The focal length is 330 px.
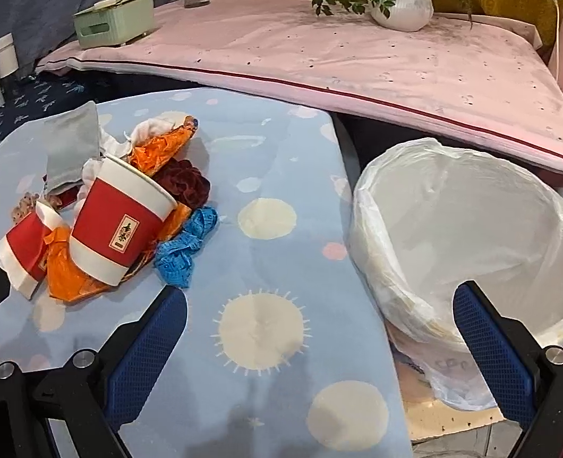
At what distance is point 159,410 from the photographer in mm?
186

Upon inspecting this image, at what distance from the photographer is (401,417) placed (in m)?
0.175

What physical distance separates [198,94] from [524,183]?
48.0 cm

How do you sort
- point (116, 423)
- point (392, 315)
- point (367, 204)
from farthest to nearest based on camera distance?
point (367, 204) > point (392, 315) > point (116, 423)

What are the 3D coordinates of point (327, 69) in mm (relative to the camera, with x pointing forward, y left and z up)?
(445, -64, 236)

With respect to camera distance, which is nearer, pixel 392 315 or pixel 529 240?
pixel 392 315

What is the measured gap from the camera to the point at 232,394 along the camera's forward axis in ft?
0.639

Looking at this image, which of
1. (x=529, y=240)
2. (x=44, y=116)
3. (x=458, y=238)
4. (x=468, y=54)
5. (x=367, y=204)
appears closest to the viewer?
(x=367, y=204)

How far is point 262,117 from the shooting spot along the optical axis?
42.0 centimetres

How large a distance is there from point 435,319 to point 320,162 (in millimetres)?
210

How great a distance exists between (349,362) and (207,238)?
158 mm

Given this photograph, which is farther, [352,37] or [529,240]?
[352,37]

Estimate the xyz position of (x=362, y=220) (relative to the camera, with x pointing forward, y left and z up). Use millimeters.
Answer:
(260, -65, 7)

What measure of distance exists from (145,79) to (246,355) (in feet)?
1.845

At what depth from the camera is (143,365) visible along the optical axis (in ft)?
0.275

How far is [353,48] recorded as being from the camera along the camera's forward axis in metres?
0.528

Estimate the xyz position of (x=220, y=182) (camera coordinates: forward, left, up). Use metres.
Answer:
(0.334, 0.063, 0.047)

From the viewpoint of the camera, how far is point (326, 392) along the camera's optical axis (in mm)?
191

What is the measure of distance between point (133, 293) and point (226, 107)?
303 mm

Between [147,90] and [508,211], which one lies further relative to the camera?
[147,90]

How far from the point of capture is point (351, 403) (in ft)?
0.606

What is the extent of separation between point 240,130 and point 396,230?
23.1cm

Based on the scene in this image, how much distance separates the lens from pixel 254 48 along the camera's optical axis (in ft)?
1.727
